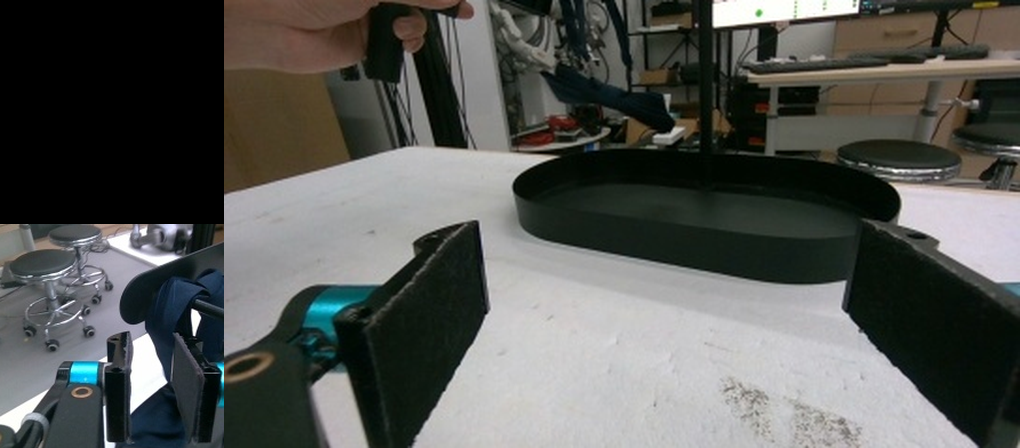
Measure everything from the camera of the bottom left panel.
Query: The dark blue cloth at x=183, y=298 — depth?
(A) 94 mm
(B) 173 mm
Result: (A)
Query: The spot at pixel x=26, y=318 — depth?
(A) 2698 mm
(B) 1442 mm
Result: (B)
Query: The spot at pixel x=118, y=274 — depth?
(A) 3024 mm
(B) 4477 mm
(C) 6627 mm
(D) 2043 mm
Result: (D)
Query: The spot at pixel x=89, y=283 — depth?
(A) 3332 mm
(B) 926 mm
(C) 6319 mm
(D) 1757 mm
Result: (D)
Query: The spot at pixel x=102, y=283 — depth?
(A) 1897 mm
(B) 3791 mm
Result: (A)
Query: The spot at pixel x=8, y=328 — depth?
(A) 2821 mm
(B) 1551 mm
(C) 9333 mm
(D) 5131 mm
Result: (B)
